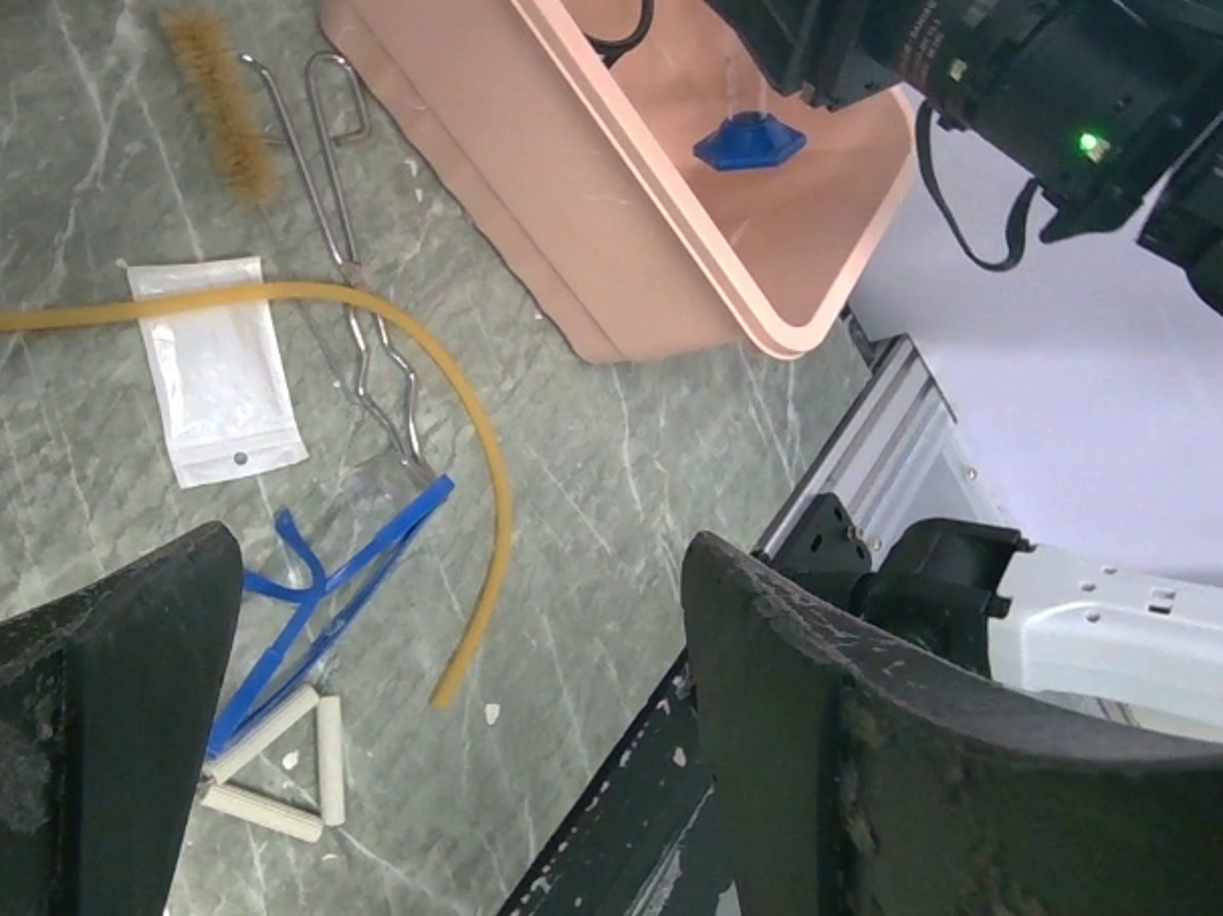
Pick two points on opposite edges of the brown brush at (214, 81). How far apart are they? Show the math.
Physical size ≈ 9.4 cm
Edges: (186, 11), (262, 202)
Apparent size = sqrt((262 - 186)^2 + (202 - 11)^2) = 206 px
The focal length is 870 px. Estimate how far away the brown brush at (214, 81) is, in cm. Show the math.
Depth = focal length * physical size / apparent size = 870 * 9.4 / 206 = 39.7 cm
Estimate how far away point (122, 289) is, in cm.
36.9
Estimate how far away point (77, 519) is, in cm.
34.5
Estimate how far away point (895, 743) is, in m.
0.069
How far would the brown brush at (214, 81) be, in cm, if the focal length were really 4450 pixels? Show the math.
Depth = focal length * physical size / apparent size = 4450 * 9.4 / 206 = 203.1 cm
